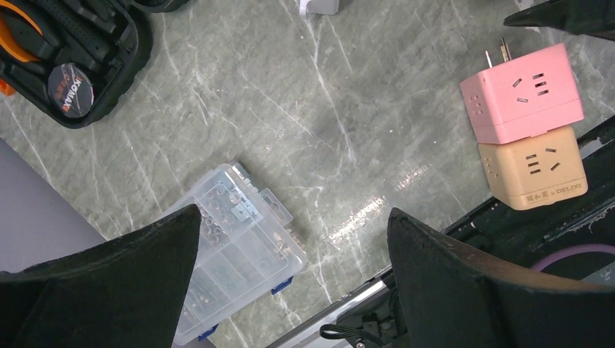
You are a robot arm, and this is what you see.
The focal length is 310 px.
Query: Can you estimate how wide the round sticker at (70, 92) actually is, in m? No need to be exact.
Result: 0.05 m
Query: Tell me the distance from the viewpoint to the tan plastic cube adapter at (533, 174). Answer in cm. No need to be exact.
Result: 25 cm
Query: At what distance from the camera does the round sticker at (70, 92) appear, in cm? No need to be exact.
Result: 32 cm
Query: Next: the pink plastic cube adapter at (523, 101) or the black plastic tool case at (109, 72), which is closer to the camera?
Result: the pink plastic cube adapter
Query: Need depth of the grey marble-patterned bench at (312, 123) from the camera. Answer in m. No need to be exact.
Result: 0.32 m
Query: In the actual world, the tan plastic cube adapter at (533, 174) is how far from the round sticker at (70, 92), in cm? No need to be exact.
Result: 44 cm
